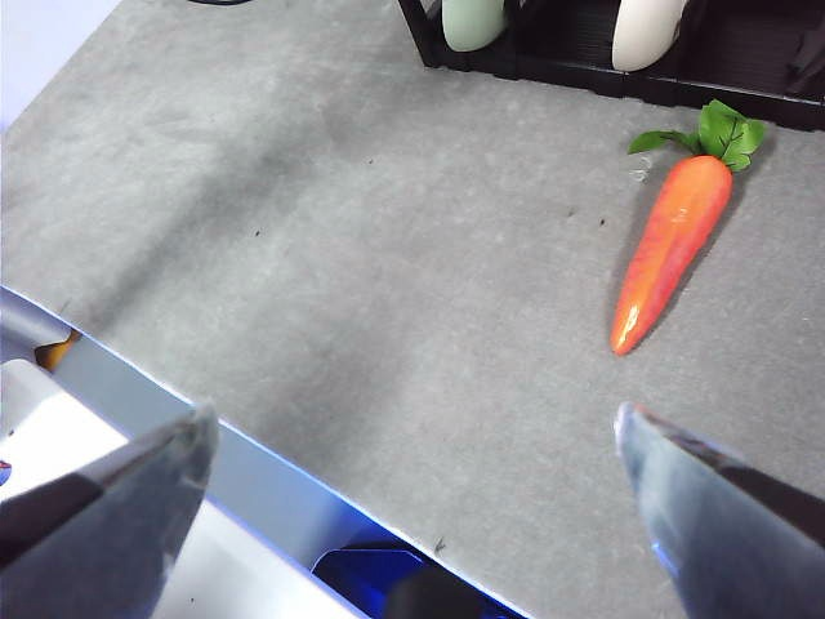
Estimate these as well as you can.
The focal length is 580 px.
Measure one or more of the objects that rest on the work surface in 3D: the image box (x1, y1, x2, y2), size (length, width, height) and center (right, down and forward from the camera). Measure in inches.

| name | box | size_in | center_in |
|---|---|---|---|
| orange carrot | [610, 101, 764, 355] | [7.1, 2.5, 1.5] | [6.4, -2.3, 15.0] |

